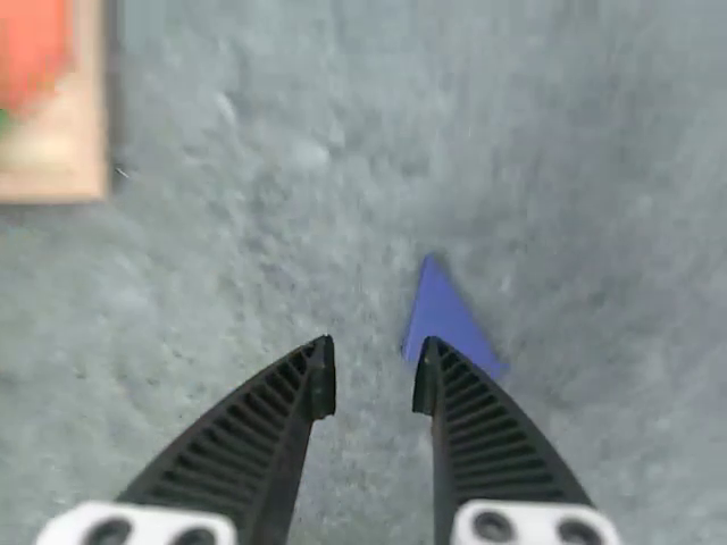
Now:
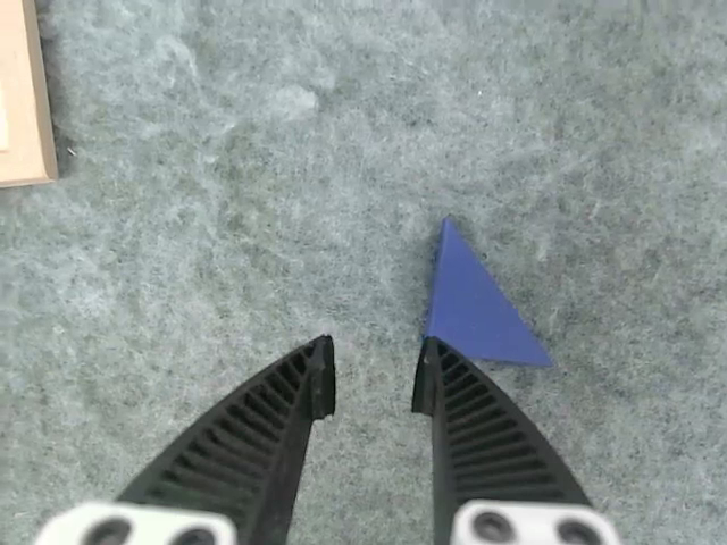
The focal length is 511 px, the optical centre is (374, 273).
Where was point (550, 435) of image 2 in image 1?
hidden
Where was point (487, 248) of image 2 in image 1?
[460, 279]
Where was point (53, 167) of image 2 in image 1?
[109, 188]
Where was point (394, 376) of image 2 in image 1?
[376, 379]
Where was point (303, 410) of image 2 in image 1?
on the gripper
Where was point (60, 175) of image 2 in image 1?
[113, 192]
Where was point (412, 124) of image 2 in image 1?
[407, 174]
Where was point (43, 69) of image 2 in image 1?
[106, 106]
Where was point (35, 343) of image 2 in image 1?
[80, 332]
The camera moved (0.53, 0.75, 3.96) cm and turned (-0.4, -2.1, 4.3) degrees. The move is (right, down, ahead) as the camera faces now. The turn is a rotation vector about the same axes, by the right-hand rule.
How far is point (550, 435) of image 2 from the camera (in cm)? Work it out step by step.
In image 1: hidden, so can't triangulate
Estimated depth ≈ 19.3 cm
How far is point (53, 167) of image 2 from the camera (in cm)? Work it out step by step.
In image 1: (109, 188)
Lens distortion: small
Corrected for the turn = (109, 188) rotated by (0.4, 2.1, -4.3) degrees = (126, 205)
Parallax in x = 126 − 53 = 73 px
Pixels from centre = 126 − 374 = -248 px
Depth = (focal length × move right − pixels from centre × move ahead) / parallax = (511 × 0.53 − (-248) × 3.96) / 73 = (270.83 − (-982.08)) / 73 = 1252.91 / 73 = 17.2 cm
